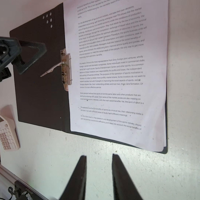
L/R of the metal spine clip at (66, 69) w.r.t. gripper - Left.
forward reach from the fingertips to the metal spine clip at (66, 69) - 0.246m.
